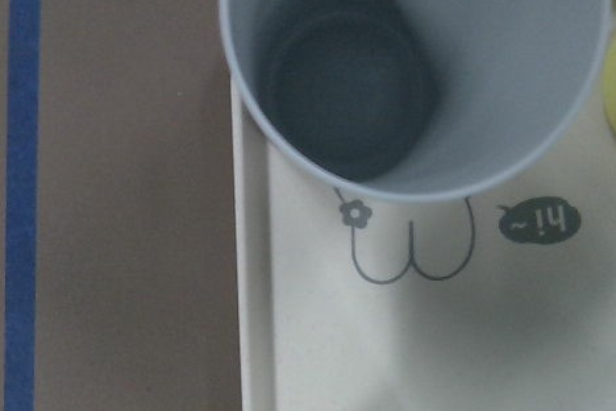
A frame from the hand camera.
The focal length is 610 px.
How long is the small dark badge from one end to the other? 2.8 centimetres or so.
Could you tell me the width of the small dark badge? Around 1.6 centimetres across.
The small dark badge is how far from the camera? It's roughly 20.8 centimetres from the lens.
